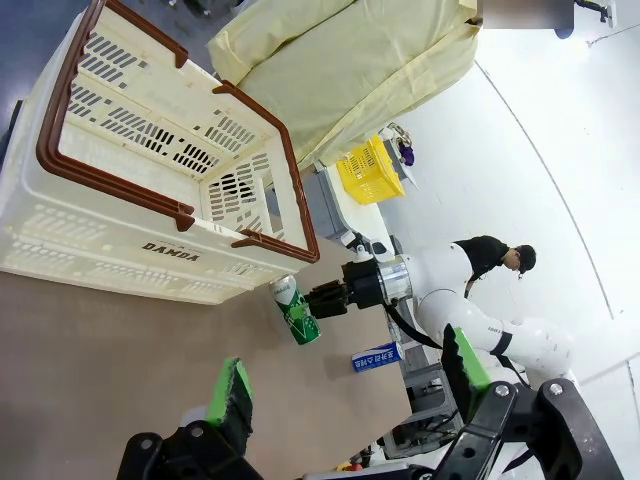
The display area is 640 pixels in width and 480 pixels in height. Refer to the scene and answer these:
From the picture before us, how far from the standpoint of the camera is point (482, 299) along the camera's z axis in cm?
376.2

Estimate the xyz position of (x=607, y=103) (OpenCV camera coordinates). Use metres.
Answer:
(3.501, -1.733, 3.145)

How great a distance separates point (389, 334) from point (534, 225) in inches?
127.57

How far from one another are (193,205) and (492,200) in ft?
13.093

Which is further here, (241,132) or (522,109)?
(522,109)

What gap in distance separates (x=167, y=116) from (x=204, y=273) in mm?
248

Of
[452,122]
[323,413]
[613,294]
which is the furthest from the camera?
[452,122]

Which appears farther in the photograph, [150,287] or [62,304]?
[150,287]

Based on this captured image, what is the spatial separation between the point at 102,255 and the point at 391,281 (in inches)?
19.08

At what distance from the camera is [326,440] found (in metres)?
0.665

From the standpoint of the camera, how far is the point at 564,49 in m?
3.486

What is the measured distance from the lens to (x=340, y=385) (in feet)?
2.645

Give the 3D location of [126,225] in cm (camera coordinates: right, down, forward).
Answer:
(-17.3, -1.8, 29.2)

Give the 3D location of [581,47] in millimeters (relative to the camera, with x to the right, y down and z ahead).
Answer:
(3453, -2618, 3337)

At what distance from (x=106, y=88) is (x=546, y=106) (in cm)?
470.0

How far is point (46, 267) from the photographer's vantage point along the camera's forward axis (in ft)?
1.028

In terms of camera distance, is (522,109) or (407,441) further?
(522,109)

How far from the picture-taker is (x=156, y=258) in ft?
1.212

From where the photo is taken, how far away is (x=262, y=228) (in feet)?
1.846

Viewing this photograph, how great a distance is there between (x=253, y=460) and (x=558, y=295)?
3878mm

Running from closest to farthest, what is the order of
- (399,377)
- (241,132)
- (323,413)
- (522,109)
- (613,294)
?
1. (241,132)
2. (323,413)
3. (399,377)
4. (613,294)
5. (522,109)

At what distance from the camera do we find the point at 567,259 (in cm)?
330.0

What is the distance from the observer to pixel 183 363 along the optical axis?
467 millimetres
